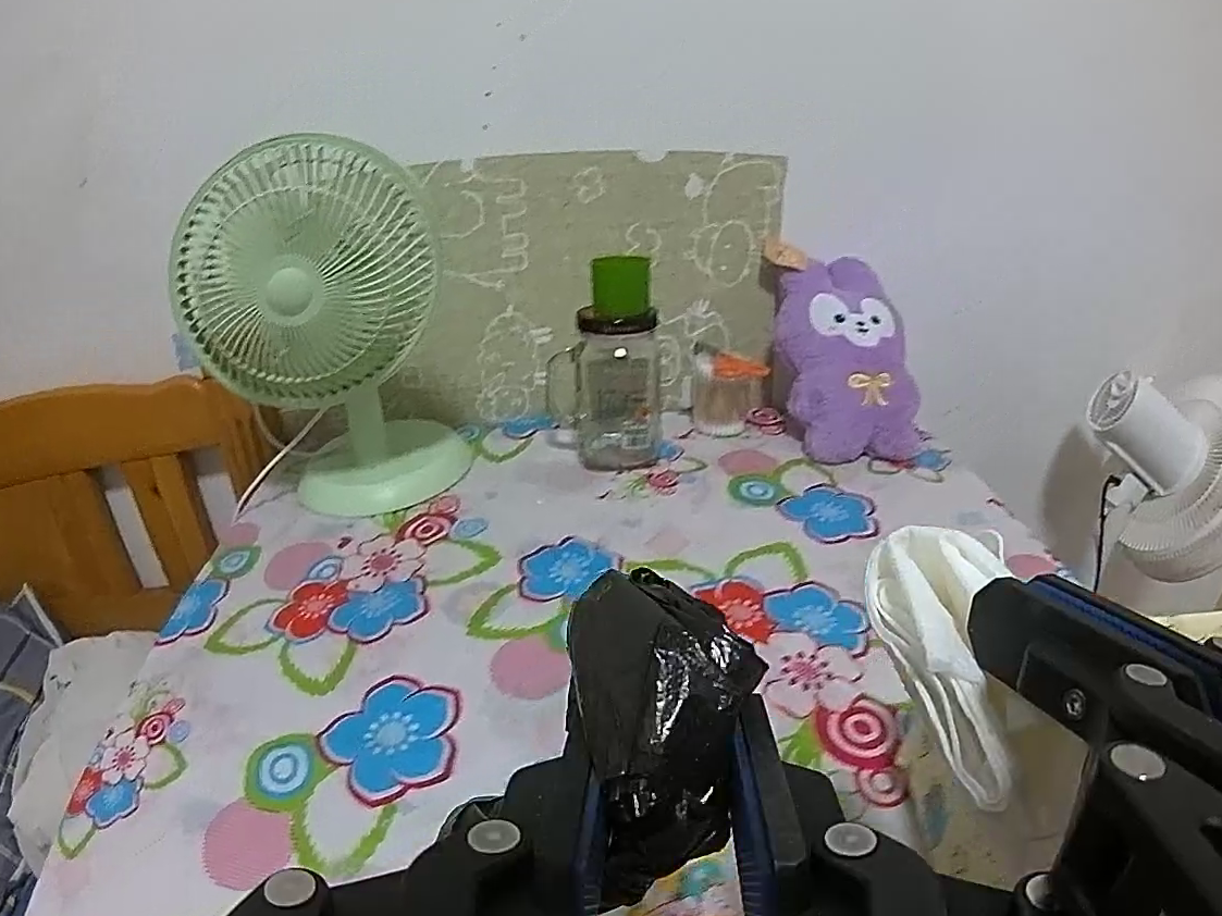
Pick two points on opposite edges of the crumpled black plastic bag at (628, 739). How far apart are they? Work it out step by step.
Physical size ≈ 2.7 cm
Endpoints: (567, 738), (731, 741)
Apparent size = √((731 − 567)² + (741 − 738)²) = 164 px
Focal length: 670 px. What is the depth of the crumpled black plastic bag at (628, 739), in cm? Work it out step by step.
Depth = focal length × physical size / apparent size = 670 × 2.7 / 164 = 11.0 cm
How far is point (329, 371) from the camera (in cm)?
45.1
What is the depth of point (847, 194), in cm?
63.6
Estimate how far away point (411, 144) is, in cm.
54.7
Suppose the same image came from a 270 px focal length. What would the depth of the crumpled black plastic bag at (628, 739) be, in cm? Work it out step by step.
Depth = focal length × physical size / apparent size = 270 × 2.7 / 164 = 4.4 cm
